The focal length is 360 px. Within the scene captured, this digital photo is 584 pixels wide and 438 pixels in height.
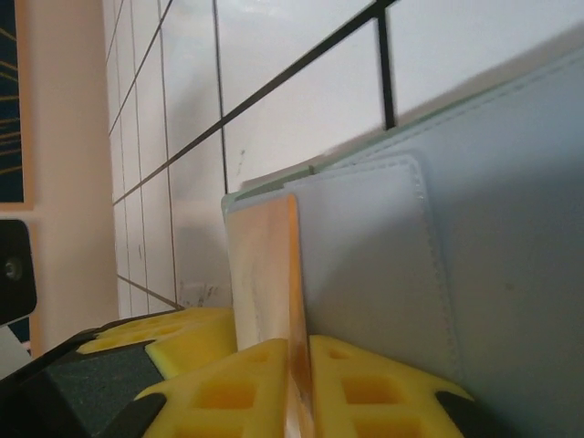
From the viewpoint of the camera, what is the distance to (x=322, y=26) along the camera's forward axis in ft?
0.343

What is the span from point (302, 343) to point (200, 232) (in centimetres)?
11.9

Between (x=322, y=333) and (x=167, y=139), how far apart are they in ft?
0.663

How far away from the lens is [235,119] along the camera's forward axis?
0.513ft

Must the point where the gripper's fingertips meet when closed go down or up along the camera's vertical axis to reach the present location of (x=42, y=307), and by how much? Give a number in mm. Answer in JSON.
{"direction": "down", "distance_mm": 89}

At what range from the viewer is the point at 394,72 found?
0.083 metres

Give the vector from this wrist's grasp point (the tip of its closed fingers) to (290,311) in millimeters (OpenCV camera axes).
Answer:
(-2, -8, 13)

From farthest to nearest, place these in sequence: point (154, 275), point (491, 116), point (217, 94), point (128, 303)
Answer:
point (128, 303)
point (154, 275)
point (217, 94)
point (491, 116)

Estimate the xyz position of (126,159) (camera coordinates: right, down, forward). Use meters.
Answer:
(-0.185, -0.071, 0.400)

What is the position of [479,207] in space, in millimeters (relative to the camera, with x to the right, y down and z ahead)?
(35, -3, 66)

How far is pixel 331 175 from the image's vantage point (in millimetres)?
93

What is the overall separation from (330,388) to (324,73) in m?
0.084

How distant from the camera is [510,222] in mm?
62

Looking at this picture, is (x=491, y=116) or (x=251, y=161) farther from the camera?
(x=251, y=161)

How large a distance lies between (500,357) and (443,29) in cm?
6.4

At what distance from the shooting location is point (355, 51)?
0.094 m

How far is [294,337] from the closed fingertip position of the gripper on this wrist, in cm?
1.1

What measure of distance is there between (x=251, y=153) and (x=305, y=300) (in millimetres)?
69

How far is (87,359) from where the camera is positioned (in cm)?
12.0

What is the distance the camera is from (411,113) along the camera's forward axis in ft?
0.262

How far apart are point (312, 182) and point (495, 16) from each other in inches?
2.11

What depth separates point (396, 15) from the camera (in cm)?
8.2

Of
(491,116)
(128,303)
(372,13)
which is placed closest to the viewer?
(491,116)

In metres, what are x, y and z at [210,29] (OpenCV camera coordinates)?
(-0.040, -0.095, 0.176)

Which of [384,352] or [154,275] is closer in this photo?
[384,352]

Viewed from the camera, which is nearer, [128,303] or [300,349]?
[300,349]

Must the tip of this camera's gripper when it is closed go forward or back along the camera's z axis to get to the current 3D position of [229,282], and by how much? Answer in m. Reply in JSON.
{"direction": "forward", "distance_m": 0.077}
